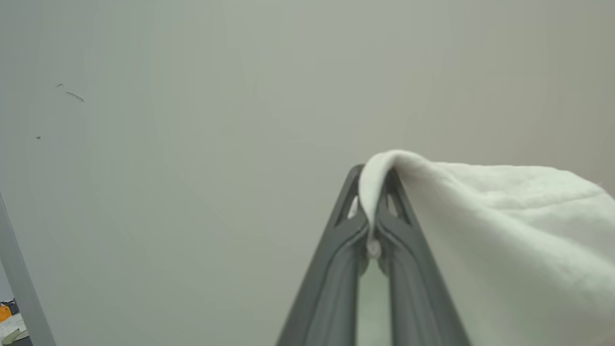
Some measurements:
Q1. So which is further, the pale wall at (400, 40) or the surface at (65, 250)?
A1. Farther: the surface at (65, 250)

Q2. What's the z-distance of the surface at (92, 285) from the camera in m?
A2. Roughly 0.403m.

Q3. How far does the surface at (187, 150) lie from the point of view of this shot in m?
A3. Depth: 0.367m.

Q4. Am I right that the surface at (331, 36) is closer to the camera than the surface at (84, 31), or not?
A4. yes

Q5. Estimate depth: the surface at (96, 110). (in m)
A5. 0.383m, roughly.

